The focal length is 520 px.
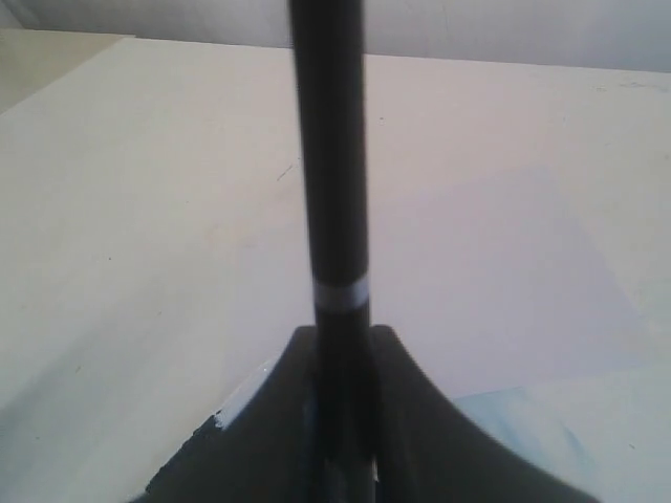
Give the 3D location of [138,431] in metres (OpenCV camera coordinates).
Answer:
(-0.144, 0.148, 0.383)

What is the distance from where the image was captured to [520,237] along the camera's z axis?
41.6 cm

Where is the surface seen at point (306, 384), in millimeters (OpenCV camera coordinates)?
(-5, 28, 93)

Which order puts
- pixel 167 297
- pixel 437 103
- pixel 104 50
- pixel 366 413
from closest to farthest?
pixel 366 413, pixel 167 297, pixel 437 103, pixel 104 50

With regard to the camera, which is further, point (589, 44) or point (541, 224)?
point (589, 44)

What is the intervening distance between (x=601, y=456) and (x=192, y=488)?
291mm

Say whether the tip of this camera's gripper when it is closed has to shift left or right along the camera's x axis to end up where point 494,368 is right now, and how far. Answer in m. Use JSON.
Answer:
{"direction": "right", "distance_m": 0.103}

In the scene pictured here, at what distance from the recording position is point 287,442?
75 millimetres

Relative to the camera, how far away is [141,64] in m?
1.004

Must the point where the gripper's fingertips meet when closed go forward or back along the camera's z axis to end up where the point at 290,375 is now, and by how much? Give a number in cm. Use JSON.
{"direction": "back", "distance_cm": 2.4}

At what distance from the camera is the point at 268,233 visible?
1.679 ft

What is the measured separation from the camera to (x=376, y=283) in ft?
1.391

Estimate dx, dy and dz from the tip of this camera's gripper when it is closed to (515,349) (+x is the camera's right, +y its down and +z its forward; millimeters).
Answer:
(119, 46, 226)

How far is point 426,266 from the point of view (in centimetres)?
42.2

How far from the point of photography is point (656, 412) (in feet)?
0.964

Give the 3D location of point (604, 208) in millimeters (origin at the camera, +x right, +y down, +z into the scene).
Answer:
(214, -17, 413)

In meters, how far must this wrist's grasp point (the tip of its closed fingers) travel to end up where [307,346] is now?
0.017

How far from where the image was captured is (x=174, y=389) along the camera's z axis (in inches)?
15.82

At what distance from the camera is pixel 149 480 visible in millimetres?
351

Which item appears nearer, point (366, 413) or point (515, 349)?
point (366, 413)

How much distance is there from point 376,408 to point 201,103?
758 millimetres

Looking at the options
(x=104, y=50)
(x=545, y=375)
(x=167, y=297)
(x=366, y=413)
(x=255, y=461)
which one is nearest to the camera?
(x=255, y=461)

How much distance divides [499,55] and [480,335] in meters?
0.468

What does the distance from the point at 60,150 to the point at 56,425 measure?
527 millimetres

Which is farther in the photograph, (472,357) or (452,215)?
(452,215)

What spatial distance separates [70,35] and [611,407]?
1454mm

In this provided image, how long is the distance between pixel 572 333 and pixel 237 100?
1.891 ft
